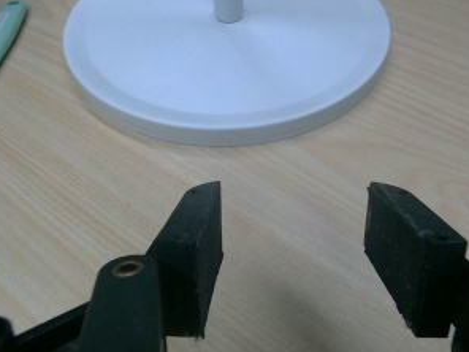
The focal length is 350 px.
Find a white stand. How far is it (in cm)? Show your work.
Location: (221, 72)
Endpoints: (70, 71), (377, 71)
Apparent size = 377 - 70 = 307 px
Physical size ~ 17.4 cm
Distance from the camera = focal length * physical size / apparent size = 350 * 17.4 / 307 = 19.8 cm
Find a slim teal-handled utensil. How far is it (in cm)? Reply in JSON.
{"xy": [3, 29], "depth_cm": 22.0}
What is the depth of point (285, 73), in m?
0.20
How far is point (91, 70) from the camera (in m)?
0.19
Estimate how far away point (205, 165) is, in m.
0.17
